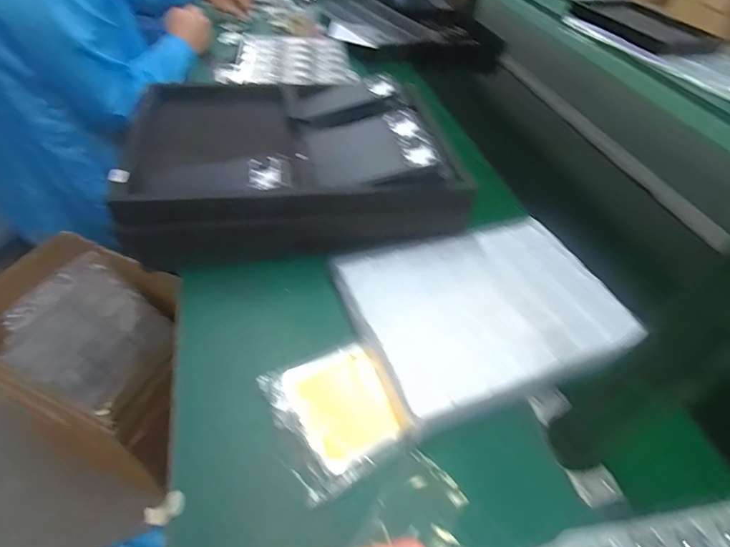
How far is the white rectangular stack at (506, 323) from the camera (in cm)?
49.8
